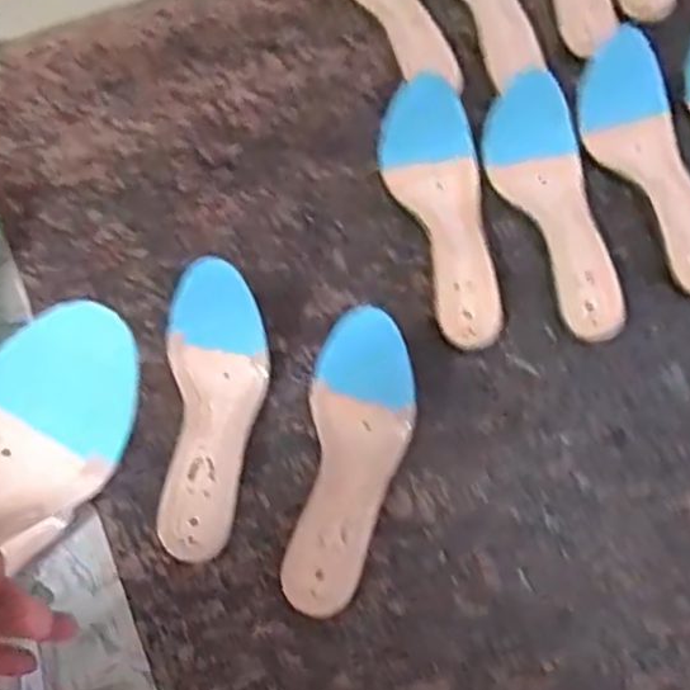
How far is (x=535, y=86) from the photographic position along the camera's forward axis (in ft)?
2.392

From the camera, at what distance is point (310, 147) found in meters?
0.730

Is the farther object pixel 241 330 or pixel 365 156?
pixel 365 156

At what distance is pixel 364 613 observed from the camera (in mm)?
541

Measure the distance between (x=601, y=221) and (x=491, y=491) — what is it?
26.0cm

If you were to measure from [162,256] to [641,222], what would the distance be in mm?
399

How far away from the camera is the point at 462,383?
637 millimetres

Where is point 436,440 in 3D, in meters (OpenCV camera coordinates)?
(0.067, 0.079, 0.612)

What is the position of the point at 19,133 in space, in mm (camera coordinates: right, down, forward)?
(-298, -184, 711)

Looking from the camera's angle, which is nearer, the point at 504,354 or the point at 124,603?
the point at 124,603

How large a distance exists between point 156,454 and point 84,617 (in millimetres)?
136

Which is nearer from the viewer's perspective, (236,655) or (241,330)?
(236,655)

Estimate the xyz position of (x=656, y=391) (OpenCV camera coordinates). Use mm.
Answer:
(238, 46, 659)

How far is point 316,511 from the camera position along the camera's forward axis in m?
0.555

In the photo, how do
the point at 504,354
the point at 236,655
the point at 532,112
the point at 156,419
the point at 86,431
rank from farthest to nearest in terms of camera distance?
the point at 532,112
the point at 504,354
the point at 156,419
the point at 236,655
the point at 86,431

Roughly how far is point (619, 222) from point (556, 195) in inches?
2.22

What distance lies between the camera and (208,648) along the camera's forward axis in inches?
20.33

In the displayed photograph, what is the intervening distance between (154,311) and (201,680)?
30.2 cm

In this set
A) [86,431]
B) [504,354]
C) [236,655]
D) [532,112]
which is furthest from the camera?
[532,112]

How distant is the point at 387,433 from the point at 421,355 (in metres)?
0.072

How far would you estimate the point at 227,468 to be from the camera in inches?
22.65

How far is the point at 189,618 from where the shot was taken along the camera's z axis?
1.719ft

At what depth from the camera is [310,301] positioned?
65.5 centimetres
